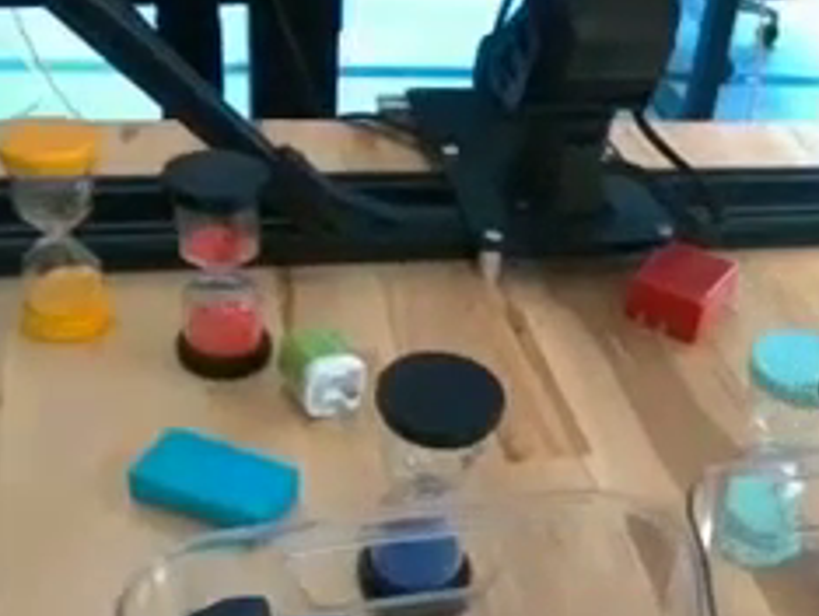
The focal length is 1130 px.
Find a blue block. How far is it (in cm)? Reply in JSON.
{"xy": [204, 477], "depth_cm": 47.6}
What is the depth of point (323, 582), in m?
0.461
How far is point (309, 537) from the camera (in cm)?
47.7
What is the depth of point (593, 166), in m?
0.668
